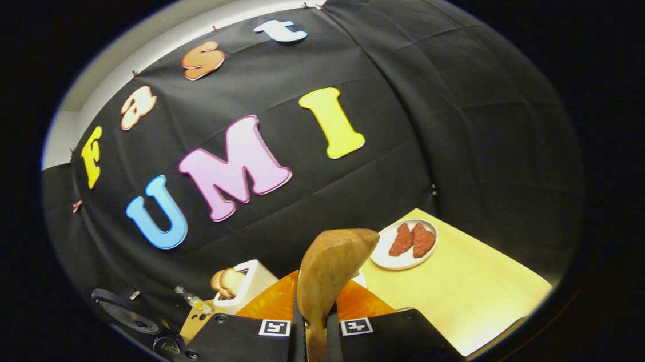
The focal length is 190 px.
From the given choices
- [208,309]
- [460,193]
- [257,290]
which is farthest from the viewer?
[460,193]

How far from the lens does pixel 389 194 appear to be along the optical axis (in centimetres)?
75.5

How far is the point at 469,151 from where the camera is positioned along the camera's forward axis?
0.57 m

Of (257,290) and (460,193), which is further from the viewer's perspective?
(460,193)

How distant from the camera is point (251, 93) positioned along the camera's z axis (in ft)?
1.95

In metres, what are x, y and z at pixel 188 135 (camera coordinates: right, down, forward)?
(-0.494, -0.201, 0.534)

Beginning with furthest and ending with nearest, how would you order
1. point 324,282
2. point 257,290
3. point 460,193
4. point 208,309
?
point 460,193 → point 208,309 → point 257,290 → point 324,282

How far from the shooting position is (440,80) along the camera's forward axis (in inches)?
20.10

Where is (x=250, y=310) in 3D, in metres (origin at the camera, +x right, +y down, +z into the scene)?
(-0.037, 0.076, 0.067)

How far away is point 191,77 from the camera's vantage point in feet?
1.69

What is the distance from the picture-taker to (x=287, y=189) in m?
0.65

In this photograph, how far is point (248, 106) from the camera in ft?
1.95

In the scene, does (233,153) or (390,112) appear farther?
(390,112)

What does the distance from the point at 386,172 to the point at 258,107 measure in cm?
58.6

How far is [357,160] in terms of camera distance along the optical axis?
70.9 centimetres

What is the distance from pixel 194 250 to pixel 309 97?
0.83 m

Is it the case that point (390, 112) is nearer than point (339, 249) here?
No

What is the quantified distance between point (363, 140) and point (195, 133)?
0.65m

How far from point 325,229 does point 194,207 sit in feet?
1.68

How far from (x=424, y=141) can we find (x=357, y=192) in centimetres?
43.4

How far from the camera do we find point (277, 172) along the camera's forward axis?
634 millimetres

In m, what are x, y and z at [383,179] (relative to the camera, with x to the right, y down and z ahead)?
(0.258, -0.008, 0.744)

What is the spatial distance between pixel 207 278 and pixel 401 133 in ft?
3.73
